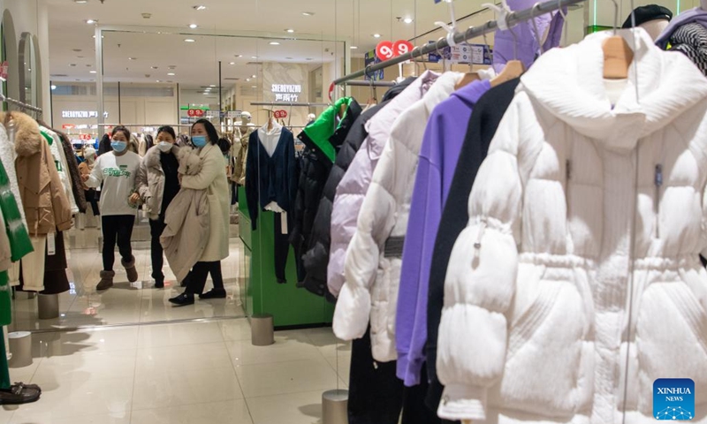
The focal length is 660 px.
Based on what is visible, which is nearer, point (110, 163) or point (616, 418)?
point (616, 418)

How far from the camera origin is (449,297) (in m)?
1.35

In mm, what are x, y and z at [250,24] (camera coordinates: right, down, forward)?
(-766, -1398, 4906)

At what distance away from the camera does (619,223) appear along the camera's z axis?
1.38m

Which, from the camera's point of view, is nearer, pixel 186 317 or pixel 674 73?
pixel 674 73

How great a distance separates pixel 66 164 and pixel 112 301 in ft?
3.68

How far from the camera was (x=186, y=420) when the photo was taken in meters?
3.35

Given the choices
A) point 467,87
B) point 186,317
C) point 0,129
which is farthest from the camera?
point 186,317

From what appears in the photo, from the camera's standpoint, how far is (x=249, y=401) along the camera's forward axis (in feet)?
11.8

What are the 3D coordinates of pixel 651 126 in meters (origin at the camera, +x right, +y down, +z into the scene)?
(0.60, -0.17, 1.33)

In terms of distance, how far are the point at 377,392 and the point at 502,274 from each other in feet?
3.84

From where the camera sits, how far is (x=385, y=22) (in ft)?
16.9

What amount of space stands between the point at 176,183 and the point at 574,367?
13.3 feet

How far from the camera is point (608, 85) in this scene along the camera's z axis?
1.44m

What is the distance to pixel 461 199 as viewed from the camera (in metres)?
1.45

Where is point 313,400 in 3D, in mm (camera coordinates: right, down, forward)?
(-219, 1029, 3596)

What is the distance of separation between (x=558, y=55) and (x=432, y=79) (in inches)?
33.2

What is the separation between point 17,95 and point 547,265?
4.61 metres

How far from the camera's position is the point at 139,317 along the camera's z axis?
5.15 metres

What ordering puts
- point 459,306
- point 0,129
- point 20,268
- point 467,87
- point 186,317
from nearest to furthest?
point 459,306
point 467,87
point 0,129
point 20,268
point 186,317

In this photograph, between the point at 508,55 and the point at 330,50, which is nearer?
the point at 508,55

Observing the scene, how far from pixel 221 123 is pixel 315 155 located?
165 centimetres

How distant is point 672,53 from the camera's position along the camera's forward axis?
139 centimetres
